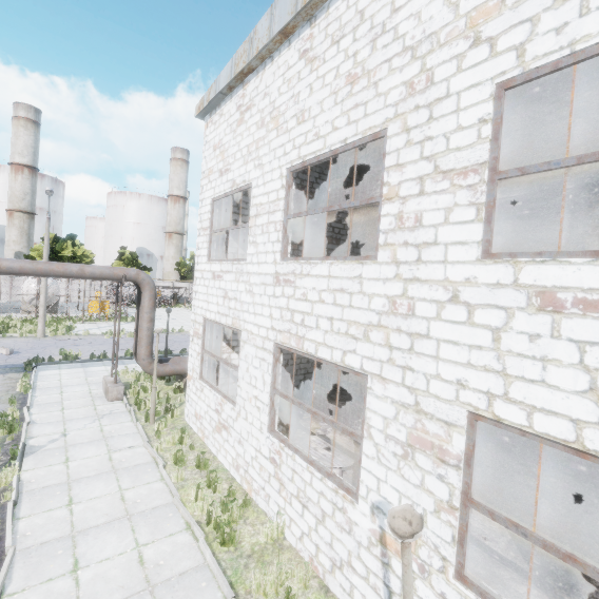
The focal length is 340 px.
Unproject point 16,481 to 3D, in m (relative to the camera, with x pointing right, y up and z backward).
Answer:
(-6.68, -4.28, -8.05)

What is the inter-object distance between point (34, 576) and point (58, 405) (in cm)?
836

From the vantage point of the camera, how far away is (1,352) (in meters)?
19.1

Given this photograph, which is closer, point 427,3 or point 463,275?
point 463,275

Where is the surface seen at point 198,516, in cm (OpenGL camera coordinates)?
(-223, -479, -763)

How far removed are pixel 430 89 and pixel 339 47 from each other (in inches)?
104

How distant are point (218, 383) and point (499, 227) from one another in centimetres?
1212

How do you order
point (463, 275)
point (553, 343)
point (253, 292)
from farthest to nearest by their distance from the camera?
point (253, 292) > point (463, 275) > point (553, 343)

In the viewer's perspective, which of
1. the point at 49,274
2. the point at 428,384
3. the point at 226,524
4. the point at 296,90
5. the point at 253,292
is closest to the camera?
the point at 428,384

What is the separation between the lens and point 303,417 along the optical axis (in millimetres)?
12498

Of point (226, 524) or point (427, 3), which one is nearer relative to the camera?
point (427, 3)

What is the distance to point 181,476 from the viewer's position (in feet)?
28.9

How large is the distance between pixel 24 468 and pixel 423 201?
1130 cm

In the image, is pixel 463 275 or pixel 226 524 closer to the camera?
pixel 463 275

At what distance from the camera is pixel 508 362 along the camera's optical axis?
386 centimetres

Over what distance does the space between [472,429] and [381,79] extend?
5406 millimetres

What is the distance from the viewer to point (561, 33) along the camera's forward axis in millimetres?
3492

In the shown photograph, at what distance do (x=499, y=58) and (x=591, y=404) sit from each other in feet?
13.1

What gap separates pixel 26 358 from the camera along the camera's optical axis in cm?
1870

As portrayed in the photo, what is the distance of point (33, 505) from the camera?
7.53m

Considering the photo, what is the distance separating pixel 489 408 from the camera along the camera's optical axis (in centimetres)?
402

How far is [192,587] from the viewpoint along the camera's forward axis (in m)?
5.92

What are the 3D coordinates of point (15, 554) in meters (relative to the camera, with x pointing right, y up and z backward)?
(-5.19, -4.64, -6.28)
